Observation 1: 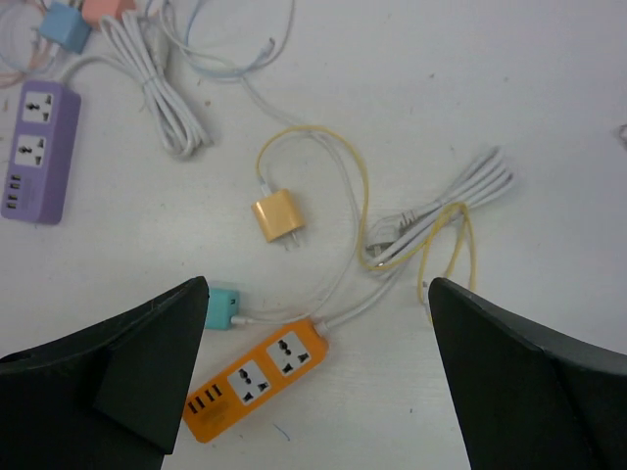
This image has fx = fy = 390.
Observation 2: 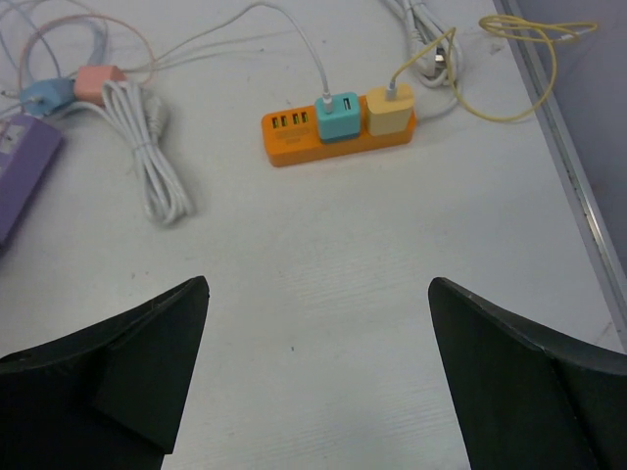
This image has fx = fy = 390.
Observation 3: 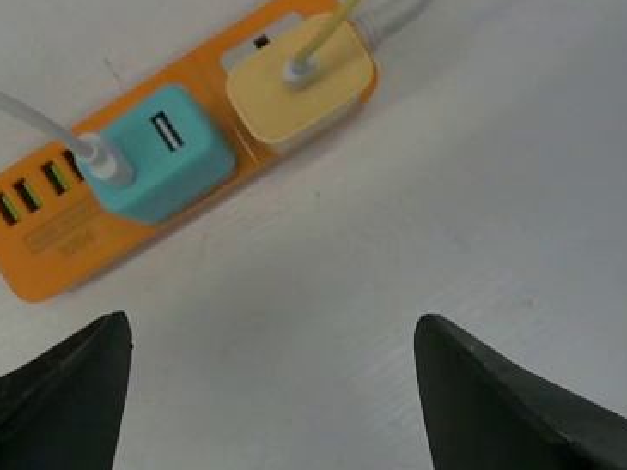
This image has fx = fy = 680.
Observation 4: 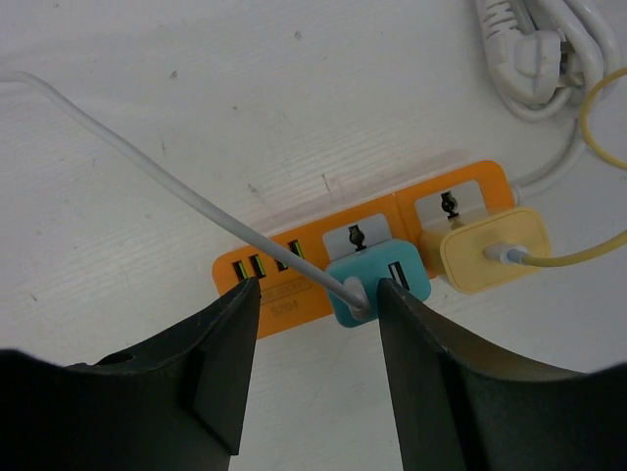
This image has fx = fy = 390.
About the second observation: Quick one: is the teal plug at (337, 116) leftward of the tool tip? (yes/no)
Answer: No
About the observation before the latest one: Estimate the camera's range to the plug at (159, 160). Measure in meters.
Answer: 0.199 m or so.
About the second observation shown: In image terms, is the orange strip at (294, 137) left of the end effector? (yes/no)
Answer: Yes
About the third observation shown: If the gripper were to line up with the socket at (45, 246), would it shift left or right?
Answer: The socket at (45, 246)? left.
